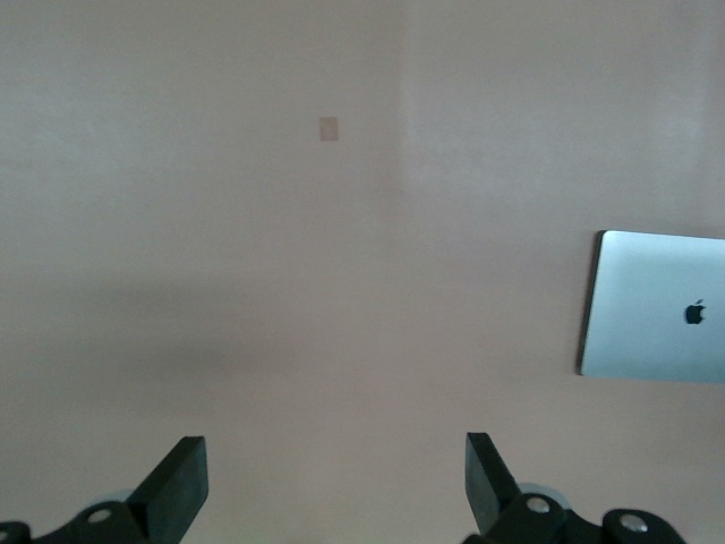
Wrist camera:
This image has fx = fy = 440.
Length of the straight line joining the surface at column 182, row 300 and the surface at column 513, row 261? 0.447 metres
need distance the surface at column 653, row 334 to the surface at column 560, row 101 0.354 metres
What depth does the camera see the surface at column 182, row 300 at? 0.577 metres
Depth reading at the surface at column 513, row 261? 0.599 metres
Depth of the surface at column 560, row 101 from the viewer? 0.571 metres
Tell me how far into the scene the surface at column 639, row 431 sits, measured from the camera. 0.650 metres
Where along the depth axis is the surface at column 653, row 334, counting from the camera? 0.623 metres
